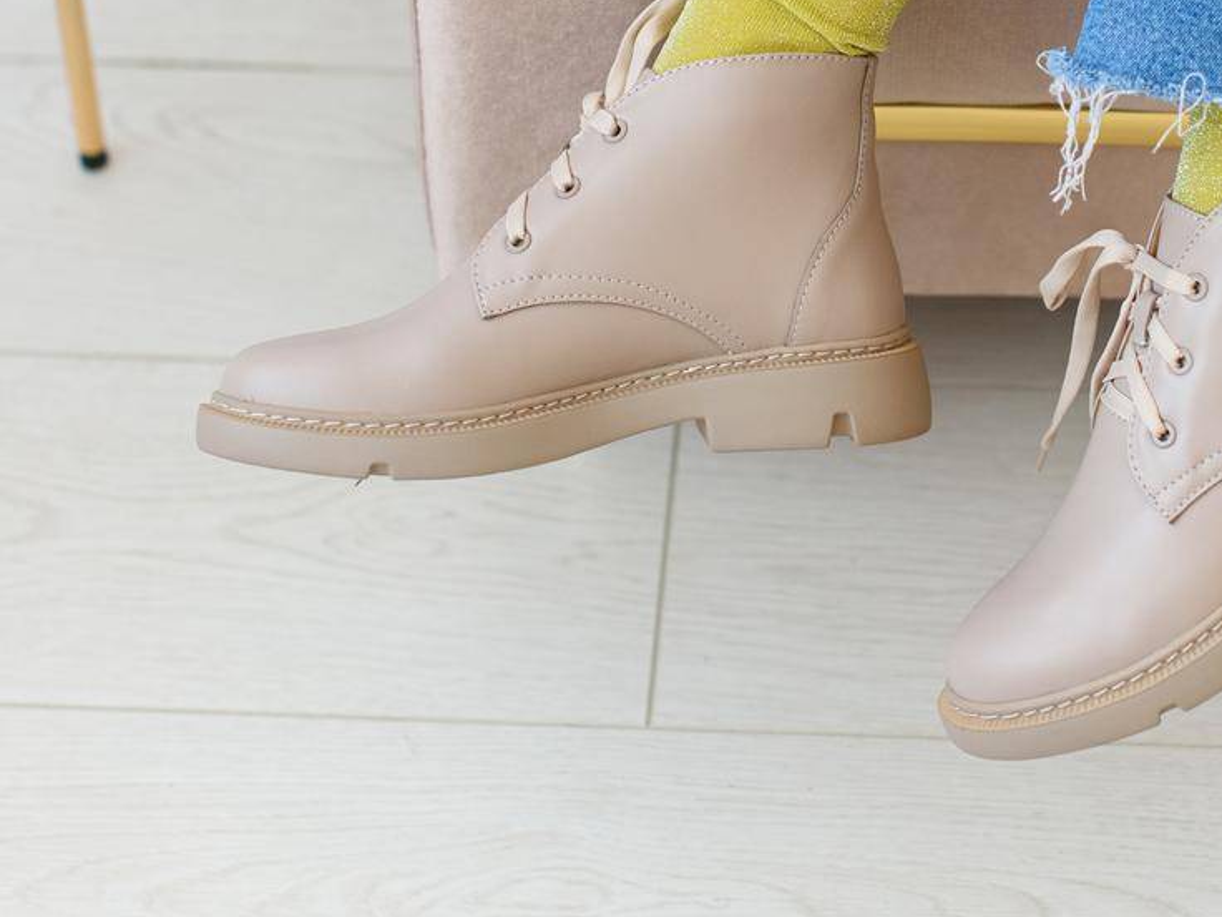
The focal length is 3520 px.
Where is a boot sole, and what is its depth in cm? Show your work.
Pixel: (601, 416)
Edge pixels: (203, 449), (925, 384)
Size in the image = sqrt((925 - 203)**2 + (449 - 384)**2) = 725 px
Real size ~ 26.9 cm
Distance = focal length * real size / size in the image = 3520 * 26.9 / 725 = 130.6 cm
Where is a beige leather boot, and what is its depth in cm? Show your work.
Pixel: (628, 294)
Edge pixels: (208, 449), (877, 198)
Size in the image = sqrt((877 - 208)**2 + (449 - 198)**2) = 715 px
Real size ~ 26.1 cm
Distance = focal length * real size / size in the image = 3520 * 26.1 / 715 = 128.5 cm
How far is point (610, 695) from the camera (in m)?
1.42
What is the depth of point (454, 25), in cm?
135.6
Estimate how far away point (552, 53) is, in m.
1.36
